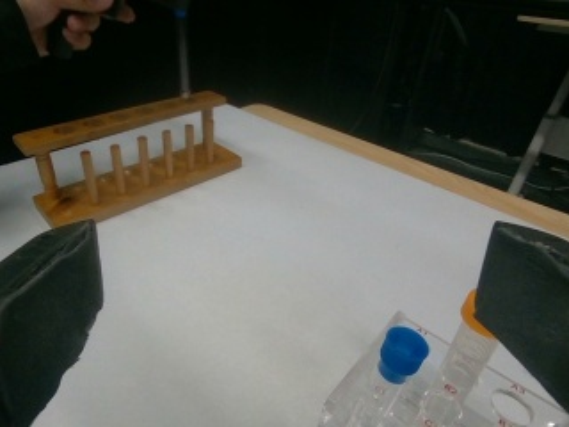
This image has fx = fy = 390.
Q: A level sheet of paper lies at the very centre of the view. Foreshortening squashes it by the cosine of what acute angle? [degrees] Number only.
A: 56
